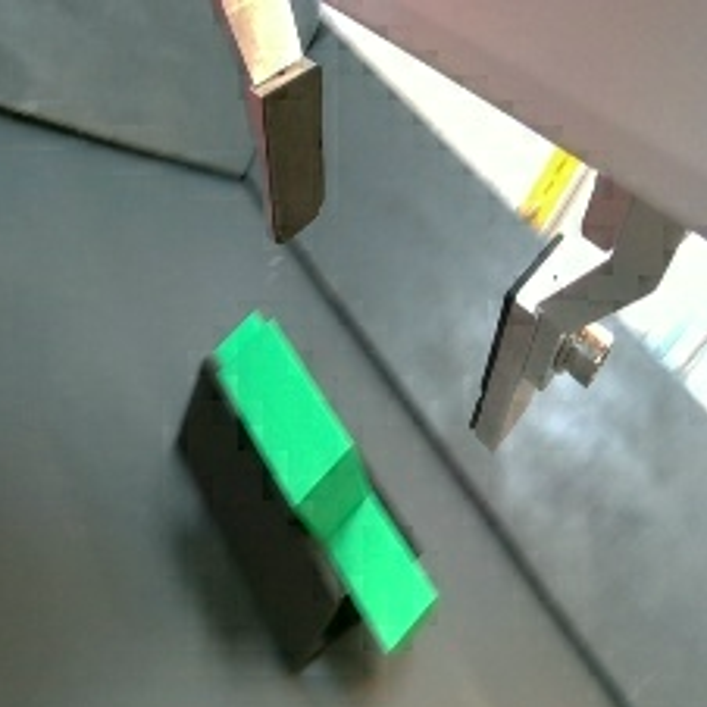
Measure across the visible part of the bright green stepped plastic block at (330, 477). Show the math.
Physical size ≈ 3.3 cm
Endpoints: (288, 503), (358, 461)
Size in pixels = √((358 − 288)² + (503 − 461)²) = 82 px
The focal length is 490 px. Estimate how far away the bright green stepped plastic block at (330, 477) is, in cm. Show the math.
Distance = focal length × physical size / size in pixels = 490 × 3.3 / 82 = 19.7 cm
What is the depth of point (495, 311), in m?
0.476
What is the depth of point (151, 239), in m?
0.395
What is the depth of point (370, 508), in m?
0.245
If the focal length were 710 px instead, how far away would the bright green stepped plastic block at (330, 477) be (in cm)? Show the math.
Distance = focal length × physical size / size in pixels = 710 × 3.3 / 82 = 28.6 cm
